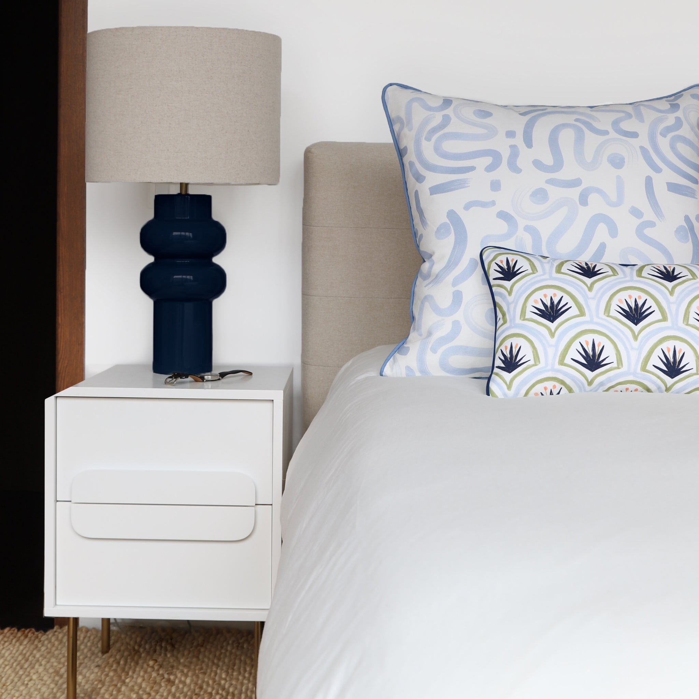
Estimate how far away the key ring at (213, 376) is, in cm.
149.3
